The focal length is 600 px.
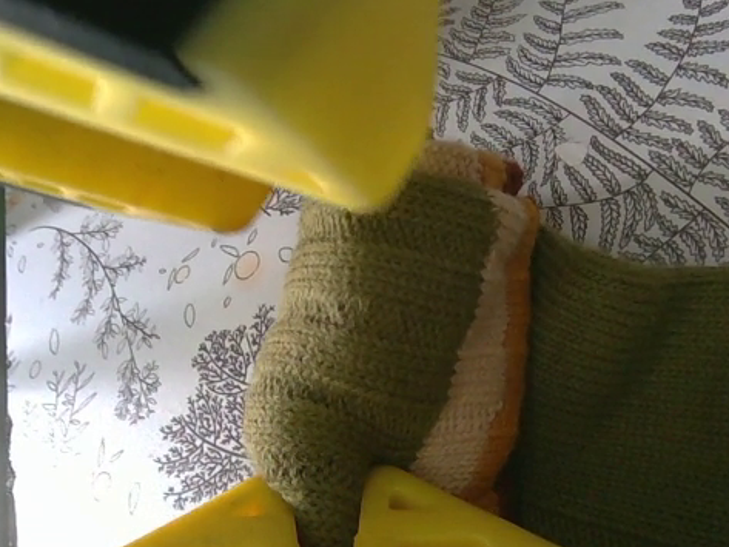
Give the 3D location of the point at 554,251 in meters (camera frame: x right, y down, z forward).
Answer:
(0.034, -0.004, 0.110)

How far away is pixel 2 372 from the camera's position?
0.681ft

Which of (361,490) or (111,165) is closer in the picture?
(361,490)

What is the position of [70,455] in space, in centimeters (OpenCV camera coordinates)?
(-8.6, 5.4, 16.9)

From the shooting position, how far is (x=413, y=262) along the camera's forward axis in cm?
8.7

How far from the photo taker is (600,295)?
10.7cm

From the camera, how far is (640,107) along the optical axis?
13.3 centimetres

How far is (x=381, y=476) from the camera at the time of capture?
86 millimetres

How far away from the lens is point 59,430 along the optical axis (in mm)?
177

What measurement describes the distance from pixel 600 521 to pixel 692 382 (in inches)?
1.07

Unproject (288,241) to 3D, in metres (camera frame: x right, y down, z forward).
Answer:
(-0.021, -0.009, 0.166)

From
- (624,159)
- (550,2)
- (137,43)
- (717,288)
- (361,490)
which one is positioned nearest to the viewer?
(137,43)

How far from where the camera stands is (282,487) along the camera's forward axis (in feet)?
0.26

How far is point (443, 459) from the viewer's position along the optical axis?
0.303 ft

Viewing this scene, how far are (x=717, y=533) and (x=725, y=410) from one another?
0.02 m

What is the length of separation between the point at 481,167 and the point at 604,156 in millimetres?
49

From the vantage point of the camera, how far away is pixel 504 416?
99 mm

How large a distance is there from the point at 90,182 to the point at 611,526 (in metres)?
0.10

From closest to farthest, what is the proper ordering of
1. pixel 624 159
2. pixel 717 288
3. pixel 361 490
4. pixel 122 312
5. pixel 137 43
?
pixel 137 43
pixel 361 490
pixel 717 288
pixel 624 159
pixel 122 312

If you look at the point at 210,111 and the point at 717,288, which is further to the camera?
the point at 717,288

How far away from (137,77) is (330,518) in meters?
0.06

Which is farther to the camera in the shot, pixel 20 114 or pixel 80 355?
pixel 80 355
